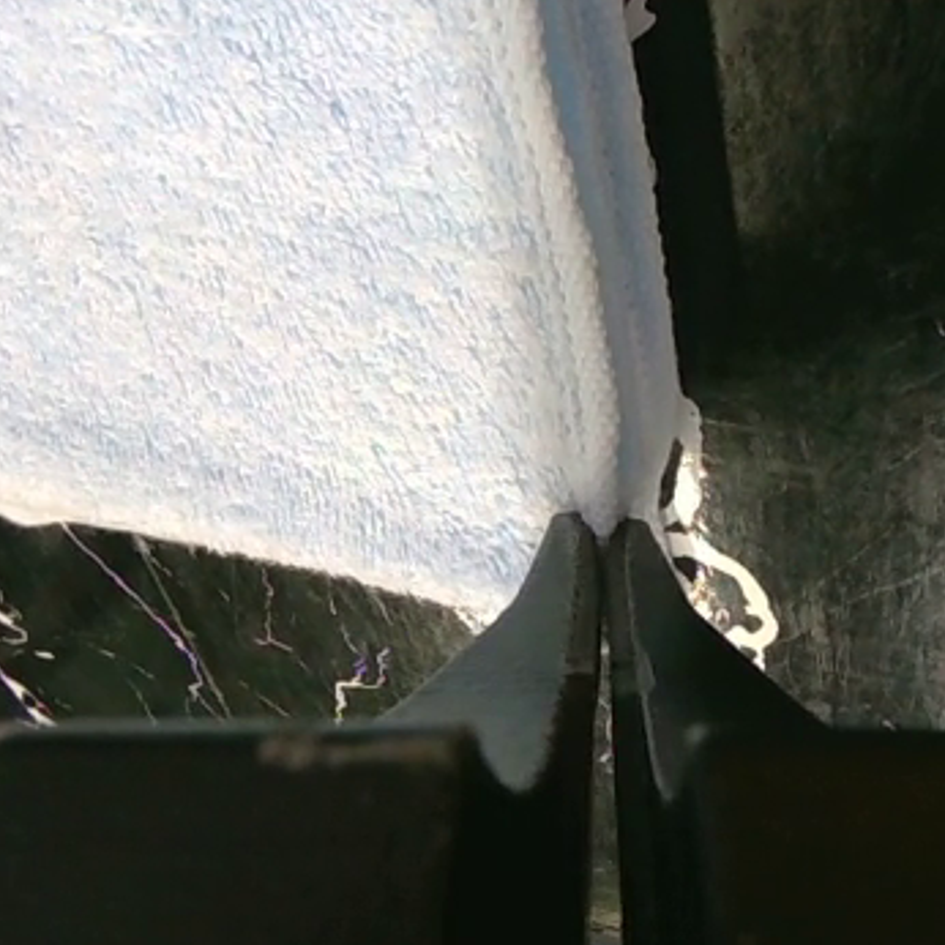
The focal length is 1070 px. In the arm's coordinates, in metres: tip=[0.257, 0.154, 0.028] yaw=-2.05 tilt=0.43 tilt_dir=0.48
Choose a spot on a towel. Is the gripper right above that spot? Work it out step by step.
Towel: at (198, 184)
Going straight down, the gripper lands at: (651, 457)
Error right in the image: about -0.059 m
Error up in the image: about 0.044 m
Image right, in the arm's axes = (cos(yaw), sin(yaw)) = (cos(-2.05), sin(-2.05)) = (-0.461, -0.887)
Image up, in the arm's axes = (-sin(yaw), cos(yaw)) = (0.887, -0.461)
Move = error right * image right + error up * image up = -0.059 * (-0.461, -0.887) + 0.044 * (0.887, -0.461) = (0.066, 0.032) m
Goal = tip + move = (0.257, 0.154) + (0.066, 0.032) = (0.323, 0.186) m
Length of the move = sqrt(0.066^2 + 0.032^2) = 0.073 m
Lined up (within 0.02 m)? 0.073 >= 0.02, so no
